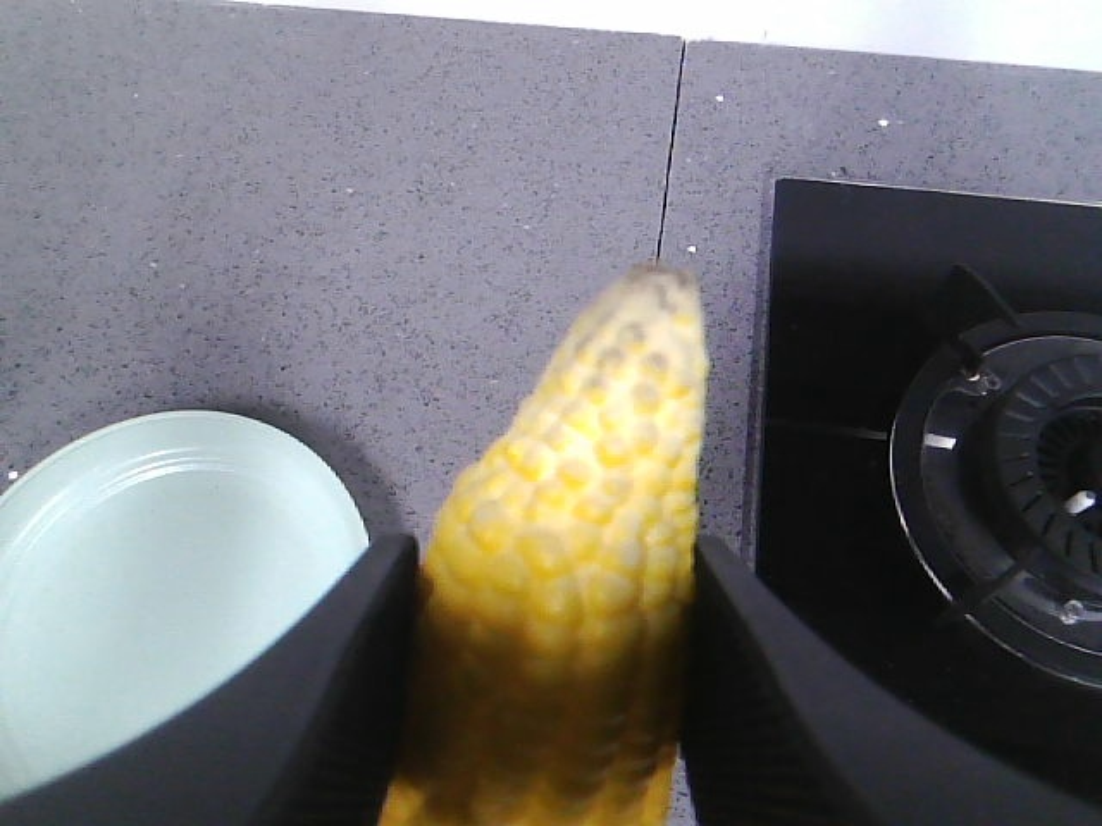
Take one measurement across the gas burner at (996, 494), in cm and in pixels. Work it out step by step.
Actual size ≈ 15.1 cm
Endpoints: (996, 293), (996, 641)
Size in pixels = 641 − 293 = 348 px
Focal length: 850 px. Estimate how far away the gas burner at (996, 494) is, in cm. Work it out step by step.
Distance from the camera = focal length × actual size / size in pixels = 850 × 15.1 / 348 = 36.9 cm
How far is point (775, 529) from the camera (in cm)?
39.6
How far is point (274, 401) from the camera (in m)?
0.439
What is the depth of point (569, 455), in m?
0.106
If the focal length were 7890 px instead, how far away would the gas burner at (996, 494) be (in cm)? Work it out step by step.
Distance from the camera = focal length × actual size / size in pixels = 7890 × 15.1 / 348 = 342.4 cm
